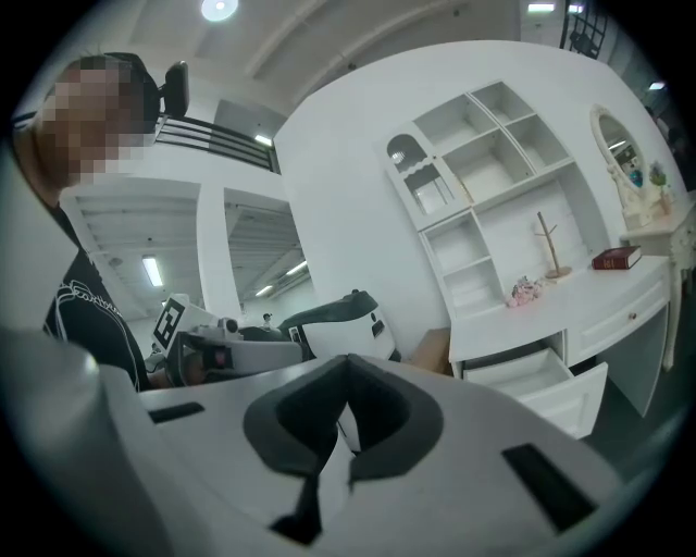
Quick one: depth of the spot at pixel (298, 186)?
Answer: Its depth is about 169 cm.
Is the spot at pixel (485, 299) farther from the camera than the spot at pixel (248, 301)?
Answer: Nope
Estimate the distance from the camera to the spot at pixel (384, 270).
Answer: Estimated at 120 cm.
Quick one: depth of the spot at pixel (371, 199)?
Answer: Somewhere near 119 cm.
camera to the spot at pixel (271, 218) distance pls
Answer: The depth is 233 cm.
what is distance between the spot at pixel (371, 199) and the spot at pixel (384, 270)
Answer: Around 56 cm.
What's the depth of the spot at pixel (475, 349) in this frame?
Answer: 43 cm or so.
